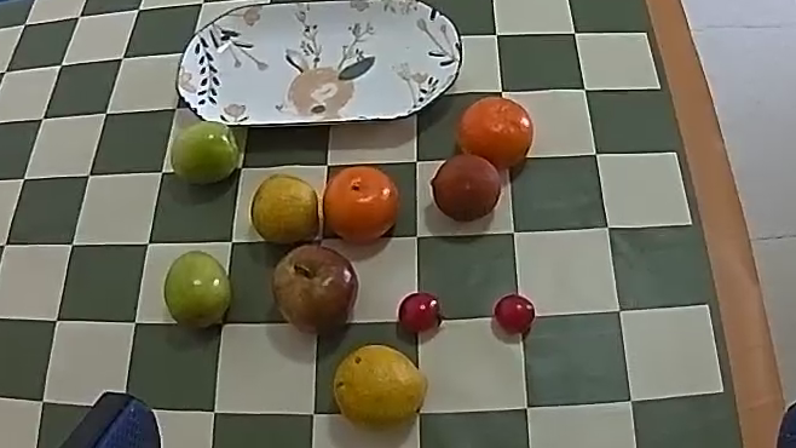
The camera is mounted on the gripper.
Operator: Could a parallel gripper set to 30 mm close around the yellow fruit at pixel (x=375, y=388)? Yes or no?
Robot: no
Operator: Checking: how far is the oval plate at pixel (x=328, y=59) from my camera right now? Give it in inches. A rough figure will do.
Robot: about 29 in
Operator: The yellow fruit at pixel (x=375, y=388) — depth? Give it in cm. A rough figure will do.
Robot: about 50 cm
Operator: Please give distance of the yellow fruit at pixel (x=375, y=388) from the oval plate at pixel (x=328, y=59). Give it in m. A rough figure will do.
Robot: about 0.35 m
